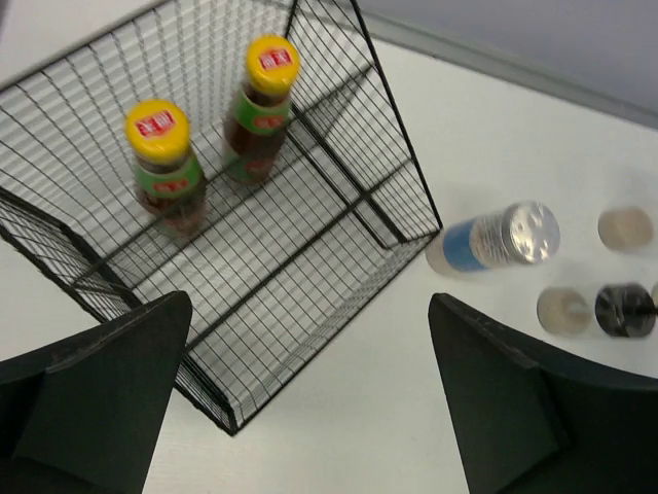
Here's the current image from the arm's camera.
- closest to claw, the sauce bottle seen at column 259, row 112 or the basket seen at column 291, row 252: The sauce bottle.
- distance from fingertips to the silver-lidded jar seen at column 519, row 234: 277 mm.
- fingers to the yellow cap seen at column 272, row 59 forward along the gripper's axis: 154 mm.
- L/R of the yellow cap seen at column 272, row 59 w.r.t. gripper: Left.
